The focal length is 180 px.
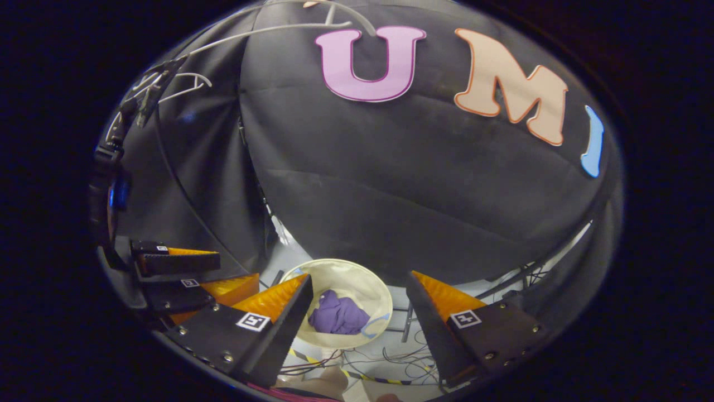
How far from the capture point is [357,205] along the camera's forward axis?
2.112 feet

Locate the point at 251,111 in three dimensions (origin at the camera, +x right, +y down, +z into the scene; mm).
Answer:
(-428, -423, 525)

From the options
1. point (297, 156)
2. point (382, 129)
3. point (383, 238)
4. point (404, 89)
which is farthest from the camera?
point (383, 238)

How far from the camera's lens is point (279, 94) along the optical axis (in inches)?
17.49

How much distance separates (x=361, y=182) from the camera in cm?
57.9

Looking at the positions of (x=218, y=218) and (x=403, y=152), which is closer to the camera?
(x=403, y=152)

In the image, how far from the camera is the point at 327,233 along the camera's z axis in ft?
2.69

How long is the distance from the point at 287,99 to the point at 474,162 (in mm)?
607

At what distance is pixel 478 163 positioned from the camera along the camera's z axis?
0.39 m

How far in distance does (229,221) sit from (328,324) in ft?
2.26

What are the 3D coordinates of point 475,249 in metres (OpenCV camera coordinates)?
(0.451, 0.191, 0.561)

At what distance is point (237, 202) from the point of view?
708 mm

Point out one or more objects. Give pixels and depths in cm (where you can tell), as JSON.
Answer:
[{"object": "hamper", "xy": [357, 279], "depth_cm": 62.2}, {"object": "bare white hanger", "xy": [312, 25]}]

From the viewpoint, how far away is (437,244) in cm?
62.2

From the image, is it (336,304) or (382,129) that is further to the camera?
(336,304)

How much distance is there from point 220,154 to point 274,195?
350 millimetres

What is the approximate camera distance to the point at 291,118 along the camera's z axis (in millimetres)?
501

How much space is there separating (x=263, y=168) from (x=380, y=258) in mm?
714
